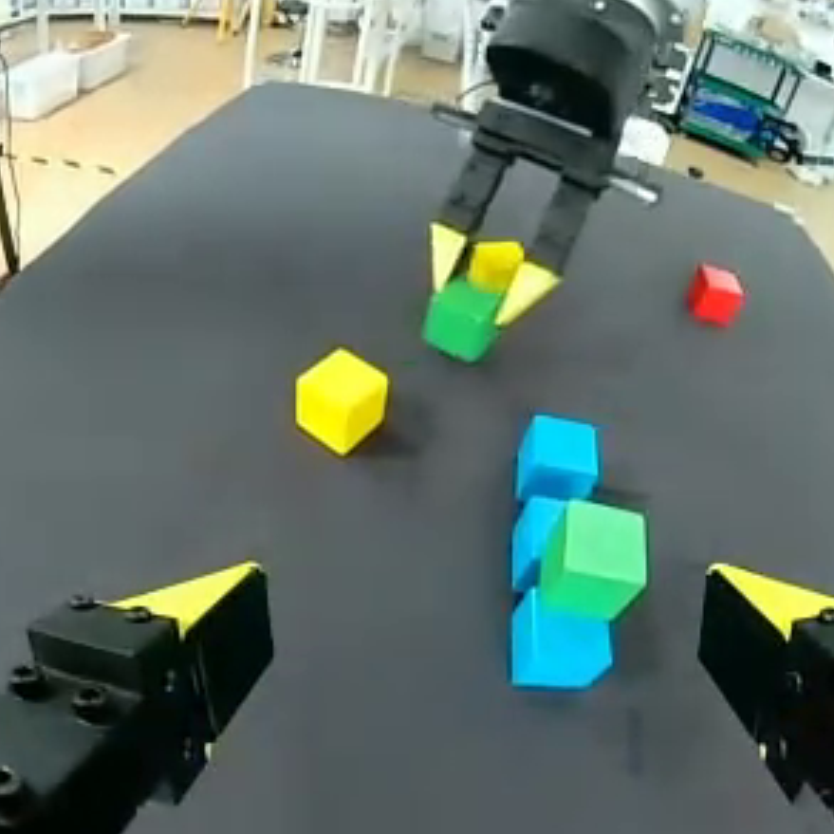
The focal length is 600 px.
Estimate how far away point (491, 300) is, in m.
0.32
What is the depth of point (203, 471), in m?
0.24
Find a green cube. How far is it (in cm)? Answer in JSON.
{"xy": [593, 570], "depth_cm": 18.6}
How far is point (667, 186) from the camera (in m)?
0.63
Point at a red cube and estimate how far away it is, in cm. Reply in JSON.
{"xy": [713, 297], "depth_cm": 42.8}
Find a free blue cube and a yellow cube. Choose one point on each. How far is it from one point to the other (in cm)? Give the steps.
Free blue cube: at (556, 468), depth ≈ 25.7 cm
Yellow cube: at (340, 397), depth ≈ 25.4 cm
Difference in the image plane ≈ 9.8 cm
Depth difference = 25.7 - 25.4 = 0.3 cm
Straight-line distance = √(difference in the image plane² + depth difference²) = √(9.8² + 0.3²) = 9.8 cm
